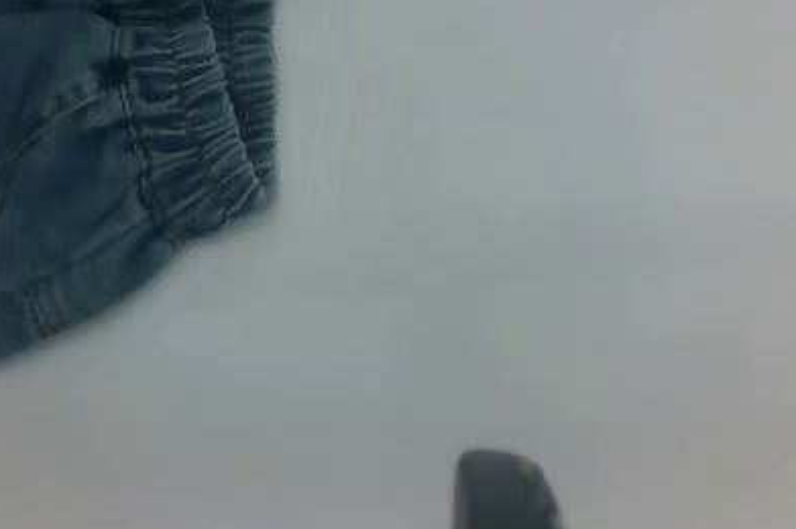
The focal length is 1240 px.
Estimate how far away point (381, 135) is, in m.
0.502
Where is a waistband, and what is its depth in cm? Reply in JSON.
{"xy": [194, 13], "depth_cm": 54.3}
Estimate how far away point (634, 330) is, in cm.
44.1
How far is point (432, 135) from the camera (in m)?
0.499
